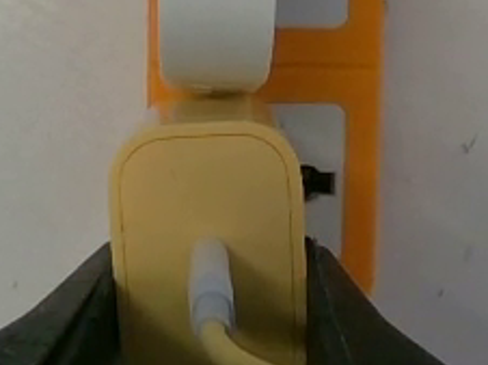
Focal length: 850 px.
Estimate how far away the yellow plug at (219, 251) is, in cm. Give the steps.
True size ≈ 2.7 cm
Edges: (113, 255), (303, 249)
Apparent size = √((303 − 113)² + (255 − 249)²) = 190 px
Depth = focal length × true size ÷ apparent size = 850 × 2.7 ÷ 190 = 12.1 cm
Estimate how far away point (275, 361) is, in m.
0.092
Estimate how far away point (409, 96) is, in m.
0.209
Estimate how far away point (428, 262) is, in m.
0.213
